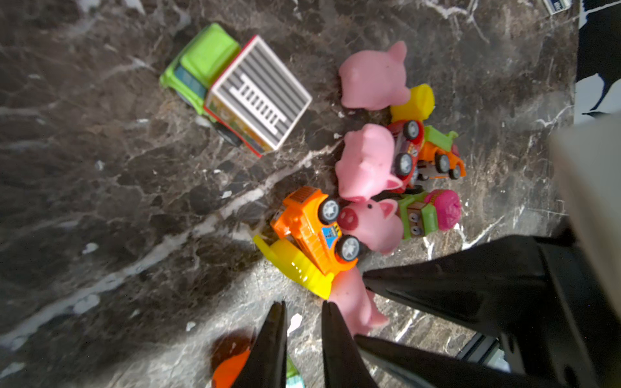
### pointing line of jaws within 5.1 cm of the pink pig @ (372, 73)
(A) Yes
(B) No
B

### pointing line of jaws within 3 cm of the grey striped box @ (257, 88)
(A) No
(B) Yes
A

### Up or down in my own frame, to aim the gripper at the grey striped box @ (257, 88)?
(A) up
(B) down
A

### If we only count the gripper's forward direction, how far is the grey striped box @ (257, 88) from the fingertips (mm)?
21 mm

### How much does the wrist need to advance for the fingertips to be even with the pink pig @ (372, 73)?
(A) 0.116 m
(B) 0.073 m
B

